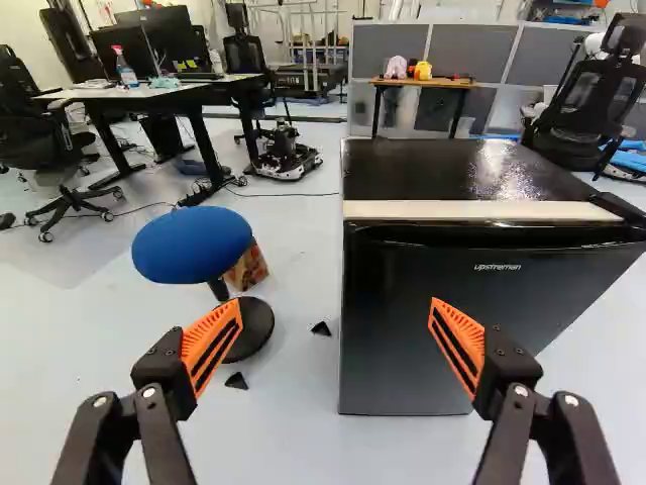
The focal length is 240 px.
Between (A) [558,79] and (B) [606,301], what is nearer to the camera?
(B) [606,301]

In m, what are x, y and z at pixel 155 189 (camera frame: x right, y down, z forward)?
(-1.590, -0.566, 2.151)

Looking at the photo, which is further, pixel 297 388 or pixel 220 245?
pixel 297 388

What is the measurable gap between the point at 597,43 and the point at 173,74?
9.903ft

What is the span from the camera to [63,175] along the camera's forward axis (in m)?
1.49

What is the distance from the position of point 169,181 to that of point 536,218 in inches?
108.18

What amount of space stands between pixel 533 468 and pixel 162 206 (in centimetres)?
253.9

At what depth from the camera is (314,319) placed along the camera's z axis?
1112 mm

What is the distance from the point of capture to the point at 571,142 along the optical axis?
5.044 feet

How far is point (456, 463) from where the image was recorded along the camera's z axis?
0.72 metres

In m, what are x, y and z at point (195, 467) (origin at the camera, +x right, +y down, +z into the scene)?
(-0.419, 0.654, 0.716)

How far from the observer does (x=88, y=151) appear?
1956mm

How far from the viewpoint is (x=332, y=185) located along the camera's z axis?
7.123 ft

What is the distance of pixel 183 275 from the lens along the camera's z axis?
60.1 cm

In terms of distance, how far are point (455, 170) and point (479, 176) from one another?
0.151 ft

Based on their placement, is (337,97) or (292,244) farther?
(337,97)

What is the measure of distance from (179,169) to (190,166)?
14.7 cm

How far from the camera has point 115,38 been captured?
1.58 metres

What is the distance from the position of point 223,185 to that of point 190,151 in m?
1.27

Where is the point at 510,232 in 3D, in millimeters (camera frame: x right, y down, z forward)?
(248, -27, 335)

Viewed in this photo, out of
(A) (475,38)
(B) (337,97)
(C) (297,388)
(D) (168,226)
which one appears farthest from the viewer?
(B) (337,97)

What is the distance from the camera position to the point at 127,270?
4.508ft

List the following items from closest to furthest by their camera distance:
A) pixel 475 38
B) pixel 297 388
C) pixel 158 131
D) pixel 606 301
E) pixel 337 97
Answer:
pixel 297 388 < pixel 606 301 < pixel 475 38 < pixel 158 131 < pixel 337 97
